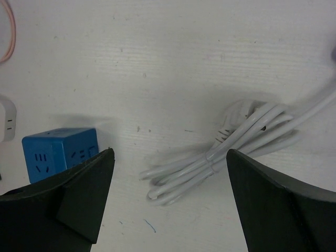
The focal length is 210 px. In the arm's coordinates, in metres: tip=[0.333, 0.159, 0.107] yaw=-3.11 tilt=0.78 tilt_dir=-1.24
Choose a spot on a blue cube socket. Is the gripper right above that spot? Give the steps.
Blue cube socket: pixel (60, 152)
Where the gripper would land: (194, 133)
Offset right in the picture ≈ -0.134 m
Offset up in the picture ≈ -0.017 m
Picture right, in the arm's axes = (cos(yaw), sin(yaw)) = (cos(-3.11), sin(-3.11)) = (-1.000, -0.032)
Picture up, in the arm's axes = (-sin(yaw), cos(yaw)) = (0.032, -1.000)
Move = offset right × picture right + offset up × picture up = -0.134 × (-1.000, -0.032) + (-0.017) × (0.032, -1.000) = (0.133, 0.021) m
Target = tip + move = (0.333, 0.159) + (0.133, 0.021) = (0.466, 0.180) m
Distance to move = √(0.133² + 0.021²) = 0.135 m
Lined up (within 0.02 m)? 0.135 ≥ 0.02, so no
